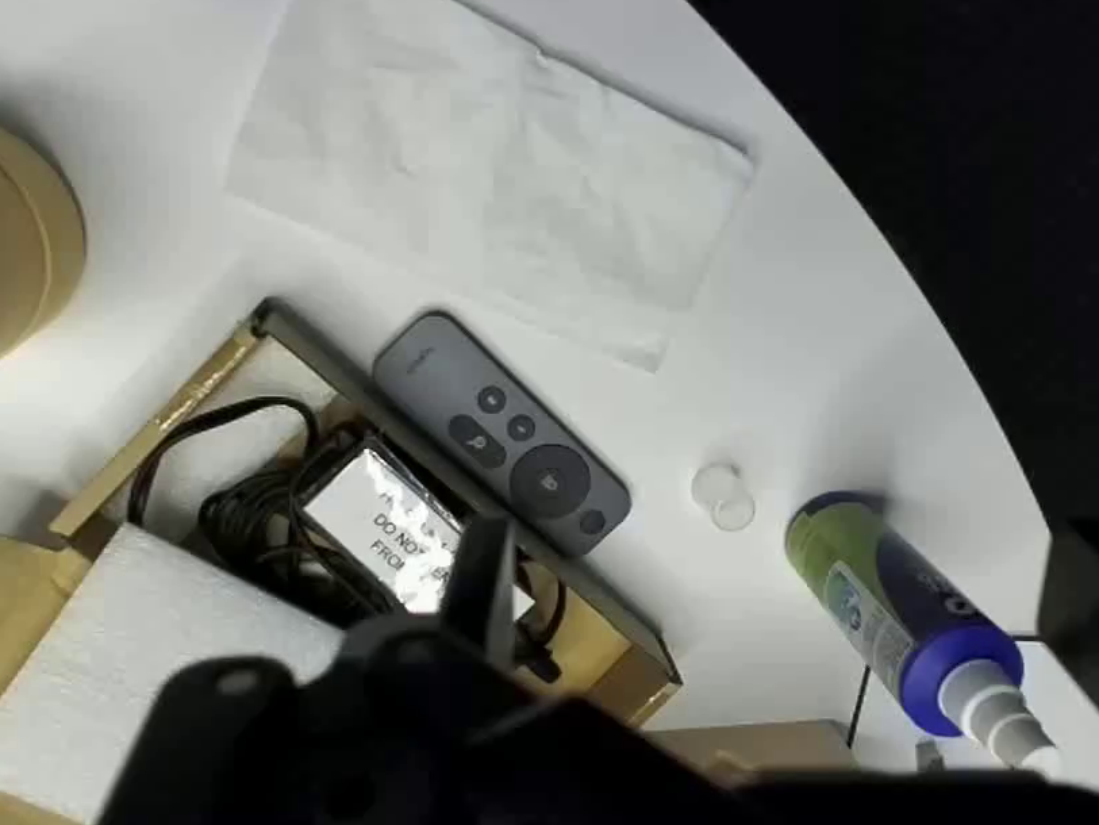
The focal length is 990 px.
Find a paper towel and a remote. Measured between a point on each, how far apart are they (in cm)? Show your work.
Paper towel: at (433, 139), depth ≈ 41.8 cm
Remote: at (445, 379), depth ≈ 44.9 cm
Offset across the image ≈ 9.9 cm
Depth offset = 44.9 − 41.8 = 3.1 cm
Total distance = √(offset across the image² + depth offset²) = √(9.9² + 3.1²) = 10.4 cm
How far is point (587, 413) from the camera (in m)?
0.473
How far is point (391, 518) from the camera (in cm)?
41.7
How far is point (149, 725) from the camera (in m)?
0.101
